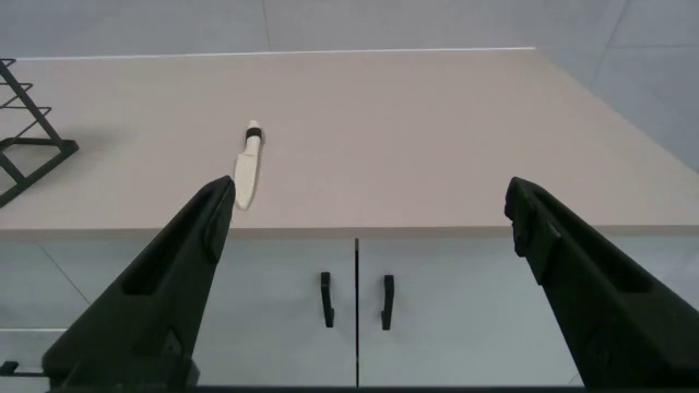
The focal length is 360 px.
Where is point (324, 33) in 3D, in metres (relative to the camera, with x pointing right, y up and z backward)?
(-0.055, 0.388, -0.841)

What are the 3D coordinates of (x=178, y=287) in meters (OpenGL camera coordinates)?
(-0.039, -0.021, -0.082)

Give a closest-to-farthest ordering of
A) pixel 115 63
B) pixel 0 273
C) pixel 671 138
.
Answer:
pixel 0 273 < pixel 115 63 < pixel 671 138

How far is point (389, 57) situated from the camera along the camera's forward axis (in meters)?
0.757

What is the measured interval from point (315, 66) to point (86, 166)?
0.441 metres

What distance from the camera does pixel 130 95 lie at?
0.645 metres

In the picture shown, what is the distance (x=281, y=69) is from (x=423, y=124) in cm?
33.4

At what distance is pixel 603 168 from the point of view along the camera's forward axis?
1.524 ft

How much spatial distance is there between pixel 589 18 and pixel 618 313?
101.4cm

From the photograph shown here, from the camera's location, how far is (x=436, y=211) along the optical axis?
41.0cm

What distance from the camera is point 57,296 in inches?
20.52

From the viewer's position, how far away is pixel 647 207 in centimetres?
40.8

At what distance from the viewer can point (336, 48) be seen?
85.1 cm

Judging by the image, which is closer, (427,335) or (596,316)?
(596,316)

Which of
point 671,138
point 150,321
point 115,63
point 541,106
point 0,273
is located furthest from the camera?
point 671,138

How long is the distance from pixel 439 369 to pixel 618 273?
645 mm

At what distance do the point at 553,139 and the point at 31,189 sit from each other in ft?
2.346

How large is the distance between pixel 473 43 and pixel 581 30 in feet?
0.845

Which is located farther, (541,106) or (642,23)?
(642,23)

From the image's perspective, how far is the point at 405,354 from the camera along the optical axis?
2.001 feet

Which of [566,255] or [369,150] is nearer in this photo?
[566,255]

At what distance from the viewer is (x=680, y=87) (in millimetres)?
937

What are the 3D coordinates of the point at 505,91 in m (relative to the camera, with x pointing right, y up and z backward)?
(0.282, 0.189, -0.633)
